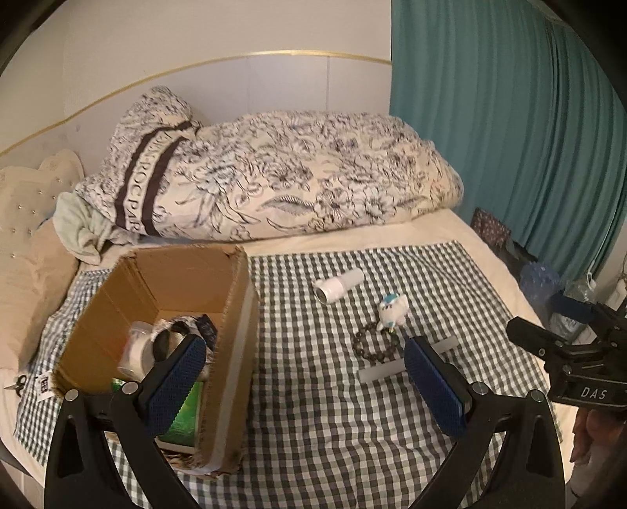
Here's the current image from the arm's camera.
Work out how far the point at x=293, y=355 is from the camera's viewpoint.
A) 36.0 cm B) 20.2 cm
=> A)
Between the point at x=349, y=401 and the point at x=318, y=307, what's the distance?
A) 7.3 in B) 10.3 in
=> A)
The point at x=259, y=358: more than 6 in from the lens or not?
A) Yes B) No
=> A)
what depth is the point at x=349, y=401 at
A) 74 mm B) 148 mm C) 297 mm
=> C)
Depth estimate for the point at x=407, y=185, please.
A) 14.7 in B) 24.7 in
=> B)
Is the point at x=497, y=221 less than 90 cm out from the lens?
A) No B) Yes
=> A)
